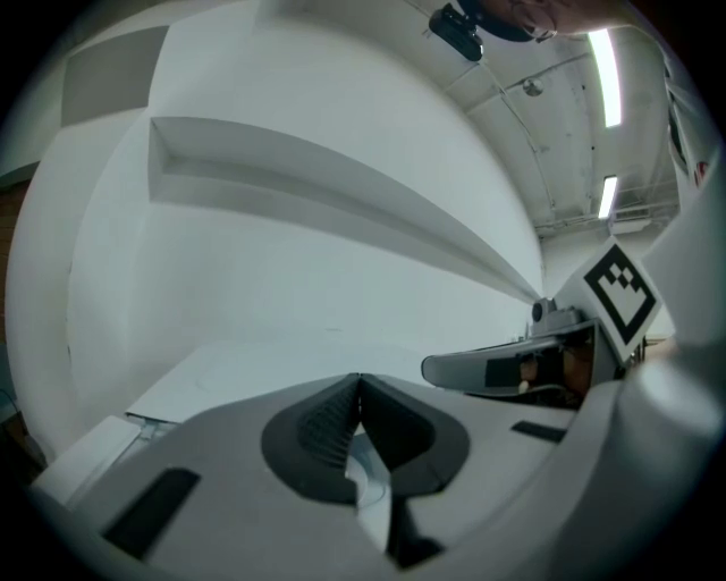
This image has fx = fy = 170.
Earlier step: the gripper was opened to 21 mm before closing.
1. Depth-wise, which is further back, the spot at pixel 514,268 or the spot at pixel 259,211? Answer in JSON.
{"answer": "spot at pixel 514,268"}
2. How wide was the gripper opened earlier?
21 mm
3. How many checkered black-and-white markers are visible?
There is one checkered marker.
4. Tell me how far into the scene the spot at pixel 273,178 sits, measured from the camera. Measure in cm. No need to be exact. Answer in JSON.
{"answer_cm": 40}
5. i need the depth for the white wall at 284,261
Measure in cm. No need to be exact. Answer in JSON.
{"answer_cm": 42}
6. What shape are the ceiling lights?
Long, narrow strips
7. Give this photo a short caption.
Fisheye view of a gripper in a white room
